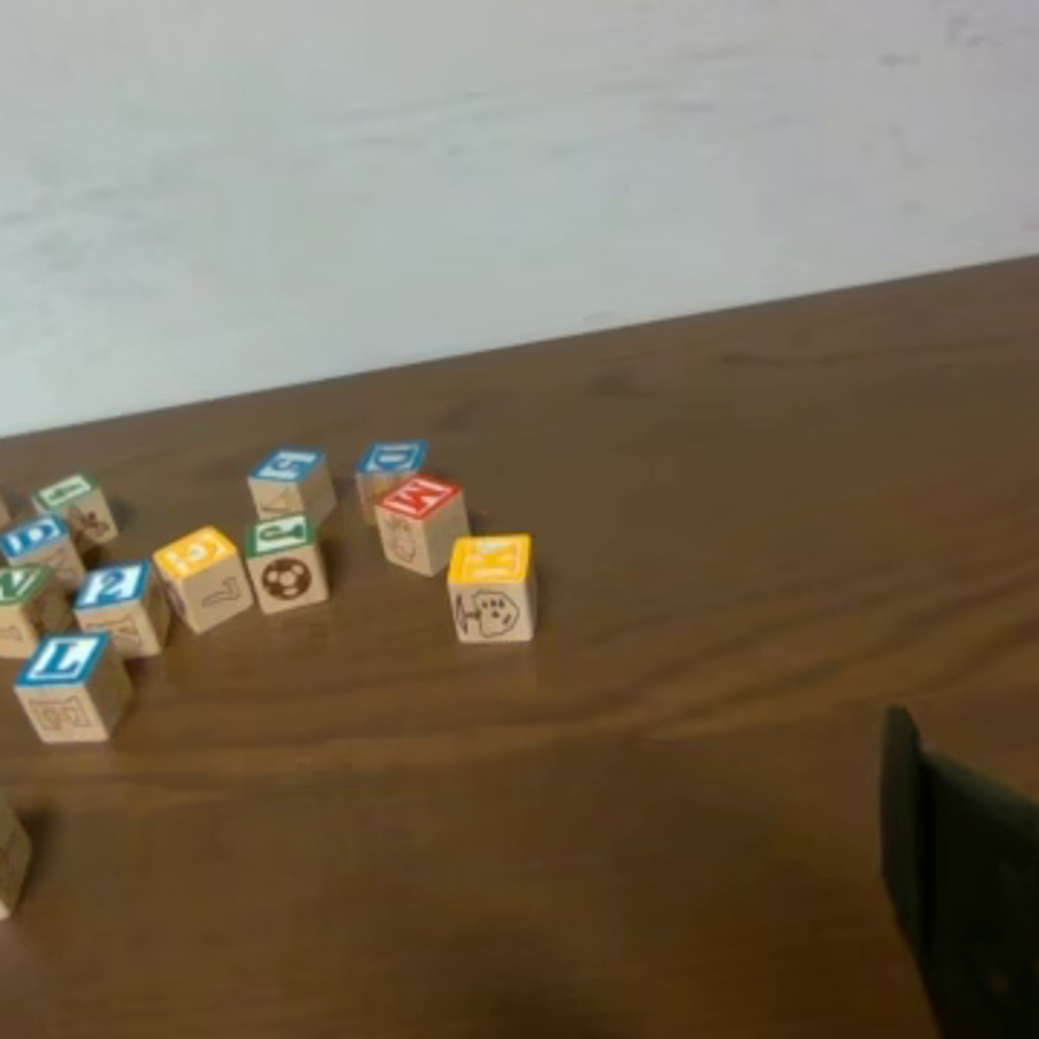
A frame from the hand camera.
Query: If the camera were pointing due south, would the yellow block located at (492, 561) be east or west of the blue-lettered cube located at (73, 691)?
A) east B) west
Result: B)
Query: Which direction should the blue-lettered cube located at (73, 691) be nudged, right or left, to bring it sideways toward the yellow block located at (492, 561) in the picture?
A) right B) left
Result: A)
